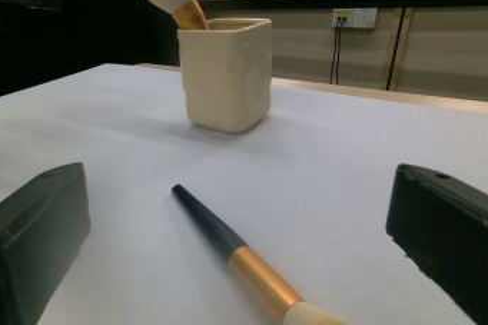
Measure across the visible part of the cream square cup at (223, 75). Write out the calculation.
True span ~ 9.6 cm
Opposite edges: (182, 75), (271, 75)
Span in the image = 271 - 182 = 89 px
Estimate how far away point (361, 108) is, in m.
0.375
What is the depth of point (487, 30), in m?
1.097
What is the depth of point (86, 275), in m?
0.190
